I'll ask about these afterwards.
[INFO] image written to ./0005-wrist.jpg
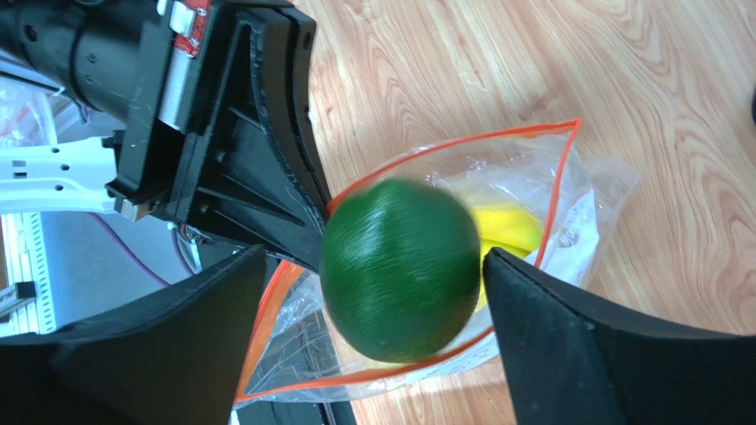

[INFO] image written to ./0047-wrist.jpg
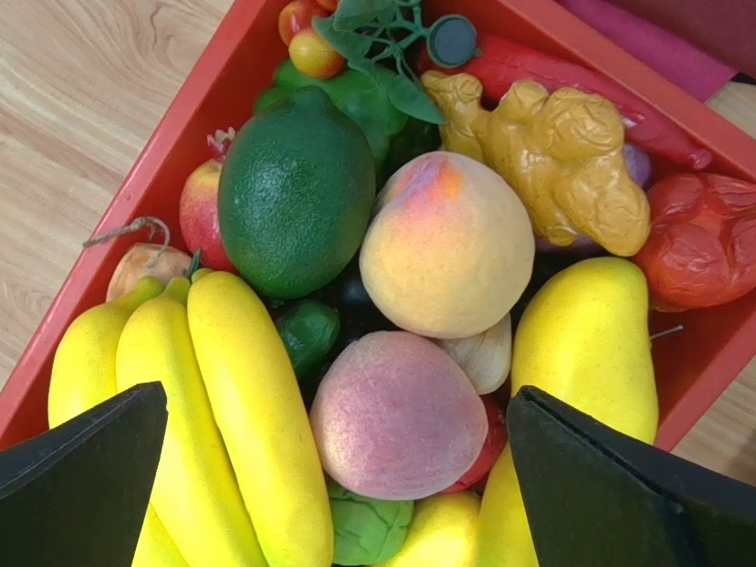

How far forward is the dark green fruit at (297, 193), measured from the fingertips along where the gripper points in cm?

10.4 centimeters.

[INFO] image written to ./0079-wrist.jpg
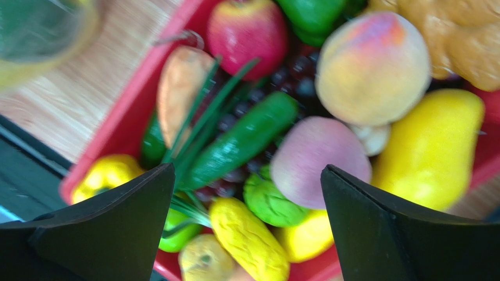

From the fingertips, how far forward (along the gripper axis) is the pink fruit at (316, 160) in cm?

2.0 centimeters.

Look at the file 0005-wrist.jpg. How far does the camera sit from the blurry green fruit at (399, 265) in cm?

12.9 centimeters.

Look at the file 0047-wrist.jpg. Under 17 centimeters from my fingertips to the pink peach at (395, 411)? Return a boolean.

True

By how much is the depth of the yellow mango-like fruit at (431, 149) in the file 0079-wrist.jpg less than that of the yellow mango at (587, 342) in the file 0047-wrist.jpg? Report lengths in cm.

6.2 centimeters.

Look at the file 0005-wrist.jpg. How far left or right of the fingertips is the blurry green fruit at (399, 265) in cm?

Right 1.0 centimeters.

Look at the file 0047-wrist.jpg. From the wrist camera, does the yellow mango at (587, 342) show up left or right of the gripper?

Right.

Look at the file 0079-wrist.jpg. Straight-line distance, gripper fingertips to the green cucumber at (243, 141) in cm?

6.1 centimeters.

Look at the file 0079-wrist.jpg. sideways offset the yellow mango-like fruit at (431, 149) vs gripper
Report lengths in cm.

Right 14.3 centimeters.

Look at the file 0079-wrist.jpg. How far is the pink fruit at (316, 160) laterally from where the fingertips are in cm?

Right 5.0 centimeters.

